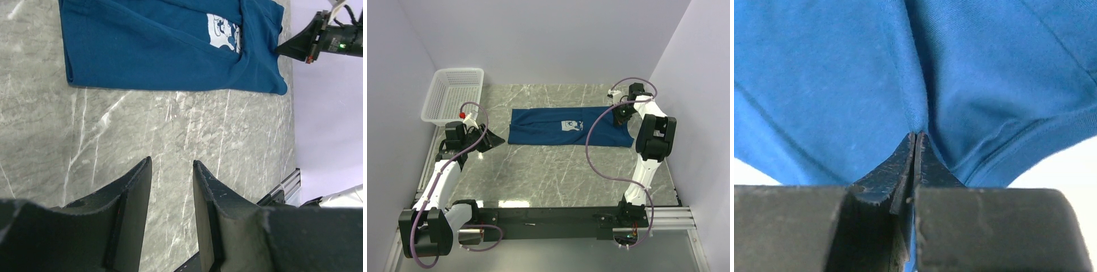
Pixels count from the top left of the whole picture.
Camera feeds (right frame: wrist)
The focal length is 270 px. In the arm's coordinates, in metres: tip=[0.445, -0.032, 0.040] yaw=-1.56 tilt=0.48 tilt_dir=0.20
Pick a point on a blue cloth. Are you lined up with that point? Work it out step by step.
Blue cloth: at (915, 108)
Where the gripper would land: (921, 125)
Gap right in the picture ≈ -0.001 m
Gap up in the picture ≈ 0.017 m
Picture right, in the arm's axes = (cos(yaw), sin(yaw)) = (cos(-1.56), sin(-1.56)) = (0.011, -1.000)
Picture up, in the arm's axes = (-sin(yaw), cos(yaw)) = (1.000, 0.011)
Move = gap right × picture right + gap up × picture up = -0.001 × (0.011, -1.000) + 0.017 × (1.000, 0.011) = (0.017, 0.001) m
New position = tip + move = (0.445, -0.032) + (0.017, 0.001) = (0.462, -0.031) m
Distance to move = √(0.017² + 0.001²) = 0.017 m
Lined up (within 0.02 m)? 0.017 < 0.02, so yes
